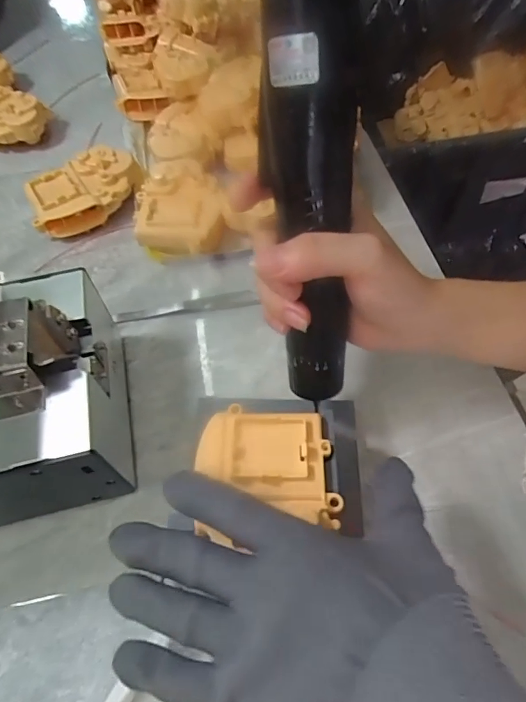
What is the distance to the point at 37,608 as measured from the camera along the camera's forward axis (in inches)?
10.32

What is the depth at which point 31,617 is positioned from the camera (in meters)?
0.260

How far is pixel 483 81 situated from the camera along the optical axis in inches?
34.79

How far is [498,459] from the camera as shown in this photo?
296 millimetres

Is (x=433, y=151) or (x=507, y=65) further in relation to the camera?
(x=507, y=65)

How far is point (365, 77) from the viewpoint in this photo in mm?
886

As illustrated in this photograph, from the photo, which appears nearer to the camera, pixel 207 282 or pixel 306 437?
pixel 306 437

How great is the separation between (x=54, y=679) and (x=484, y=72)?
3.638 ft

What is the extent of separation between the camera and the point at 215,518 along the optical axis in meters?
0.207

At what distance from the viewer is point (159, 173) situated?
402 mm

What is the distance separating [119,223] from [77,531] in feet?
0.902

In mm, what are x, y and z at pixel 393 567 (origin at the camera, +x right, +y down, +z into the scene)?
(51, 84, 175)

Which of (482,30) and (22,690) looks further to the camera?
(482,30)

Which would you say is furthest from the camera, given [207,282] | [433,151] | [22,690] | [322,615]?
[433,151]

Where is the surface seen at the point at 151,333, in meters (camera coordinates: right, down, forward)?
(-0.088, -0.014, 0.359)

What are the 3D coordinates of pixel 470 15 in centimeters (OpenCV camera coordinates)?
(38.2, -61.9, 83.8)

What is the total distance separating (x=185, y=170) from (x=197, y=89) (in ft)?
0.361

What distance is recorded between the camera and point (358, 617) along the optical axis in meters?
0.159

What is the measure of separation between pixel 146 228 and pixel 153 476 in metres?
0.196

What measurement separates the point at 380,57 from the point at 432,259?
2.240 feet

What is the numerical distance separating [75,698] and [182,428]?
0.511ft

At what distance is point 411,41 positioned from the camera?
2.784ft

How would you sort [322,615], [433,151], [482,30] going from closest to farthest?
[322,615]
[433,151]
[482,30]
